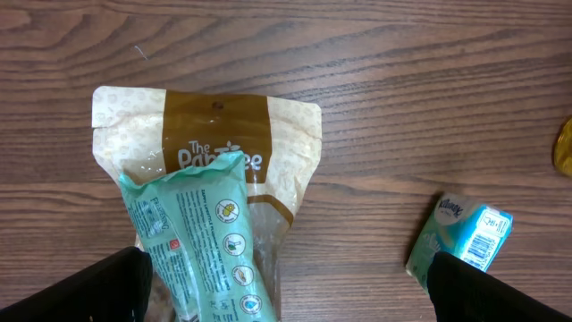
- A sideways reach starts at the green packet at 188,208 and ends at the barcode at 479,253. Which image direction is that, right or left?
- right
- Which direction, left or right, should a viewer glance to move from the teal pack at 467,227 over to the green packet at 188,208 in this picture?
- left
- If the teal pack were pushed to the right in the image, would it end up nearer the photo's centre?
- no
